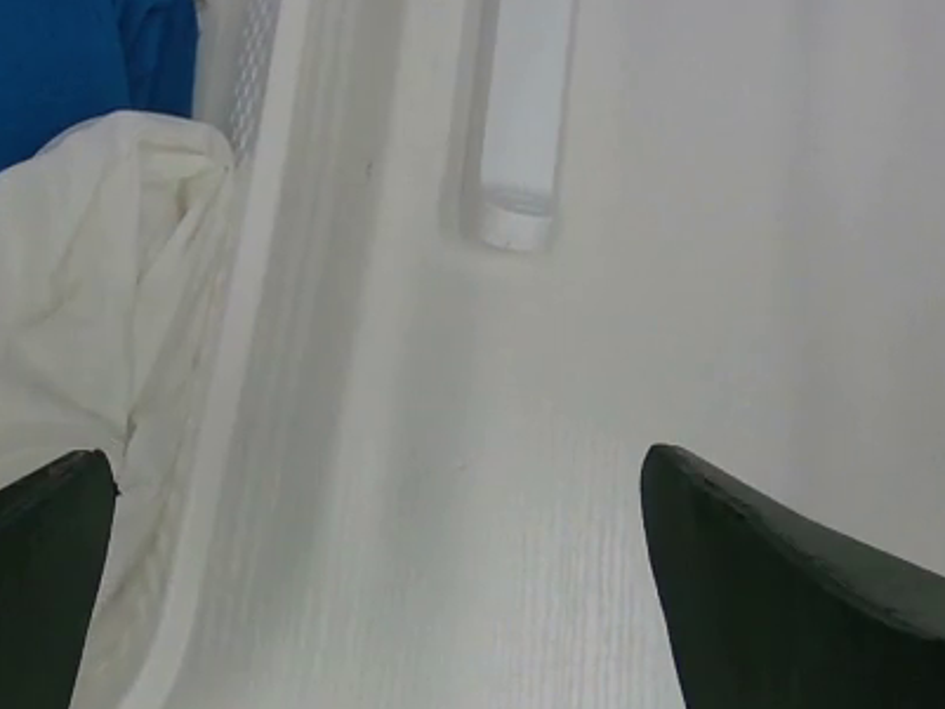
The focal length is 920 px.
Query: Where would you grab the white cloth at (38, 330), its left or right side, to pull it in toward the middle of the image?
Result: right
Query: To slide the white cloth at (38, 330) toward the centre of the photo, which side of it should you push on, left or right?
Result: left
